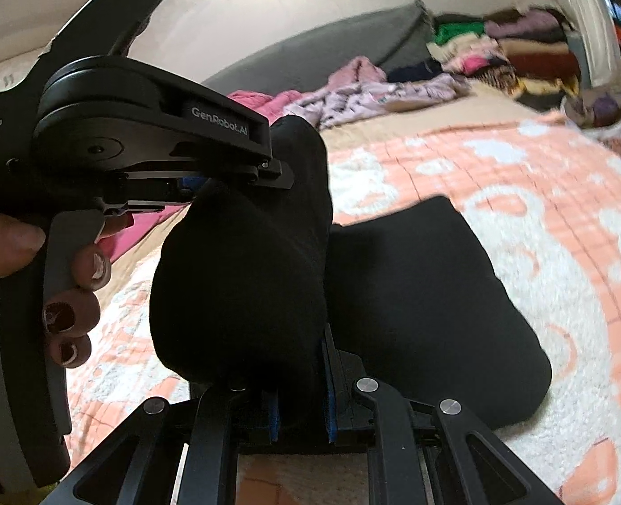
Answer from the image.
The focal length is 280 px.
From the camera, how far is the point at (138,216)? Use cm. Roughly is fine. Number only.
79

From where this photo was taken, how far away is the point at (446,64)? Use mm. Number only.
1229

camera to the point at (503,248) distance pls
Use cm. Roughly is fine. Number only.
20

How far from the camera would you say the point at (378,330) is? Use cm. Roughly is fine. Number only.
17

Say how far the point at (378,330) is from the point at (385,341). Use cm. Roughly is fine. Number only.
1

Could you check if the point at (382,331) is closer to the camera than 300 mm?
yes

